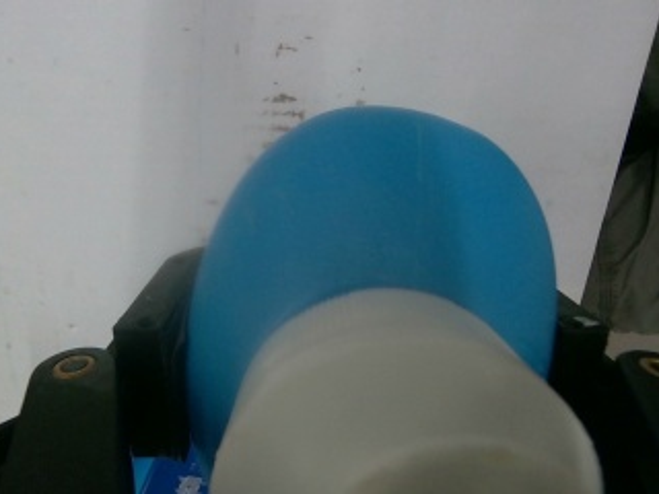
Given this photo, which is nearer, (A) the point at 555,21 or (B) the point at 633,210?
(A) the point at 555,21

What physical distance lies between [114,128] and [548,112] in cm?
31.8

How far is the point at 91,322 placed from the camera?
37.4cm

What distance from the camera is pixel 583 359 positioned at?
3.27 inches

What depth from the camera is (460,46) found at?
0.312 metres

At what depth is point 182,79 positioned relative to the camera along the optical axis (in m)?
0.323

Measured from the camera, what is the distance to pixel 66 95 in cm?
32.9

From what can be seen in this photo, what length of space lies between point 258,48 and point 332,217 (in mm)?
280

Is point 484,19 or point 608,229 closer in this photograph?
point 484,19

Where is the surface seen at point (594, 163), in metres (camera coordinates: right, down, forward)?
(0.185, -0.059, 0.329)

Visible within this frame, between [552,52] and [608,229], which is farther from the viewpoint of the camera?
[608,229]

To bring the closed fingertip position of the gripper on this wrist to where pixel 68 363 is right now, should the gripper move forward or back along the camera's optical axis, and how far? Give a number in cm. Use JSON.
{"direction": "back", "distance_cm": 4.5}

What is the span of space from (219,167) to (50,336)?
0.728 ft

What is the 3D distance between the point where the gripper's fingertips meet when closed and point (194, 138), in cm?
25.9

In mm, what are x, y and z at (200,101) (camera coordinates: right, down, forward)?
(-96, -108, 326)

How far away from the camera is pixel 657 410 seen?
0.213ft

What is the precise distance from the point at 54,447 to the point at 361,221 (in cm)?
5.5

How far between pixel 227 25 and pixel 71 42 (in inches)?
4.78

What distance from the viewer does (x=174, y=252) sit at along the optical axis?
0.356 meters

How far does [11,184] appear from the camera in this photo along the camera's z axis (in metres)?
0.348

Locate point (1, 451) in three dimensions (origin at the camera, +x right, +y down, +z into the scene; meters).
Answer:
(-0.050, 0.031, 0.064)

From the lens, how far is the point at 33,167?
34.4cm

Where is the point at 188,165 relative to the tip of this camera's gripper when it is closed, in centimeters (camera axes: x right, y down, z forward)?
(-11.0, -7.1, 22.4)

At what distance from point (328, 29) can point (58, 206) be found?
0.255 m

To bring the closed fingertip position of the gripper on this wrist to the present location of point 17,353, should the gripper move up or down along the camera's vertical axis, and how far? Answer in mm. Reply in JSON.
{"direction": "down", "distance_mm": 90}
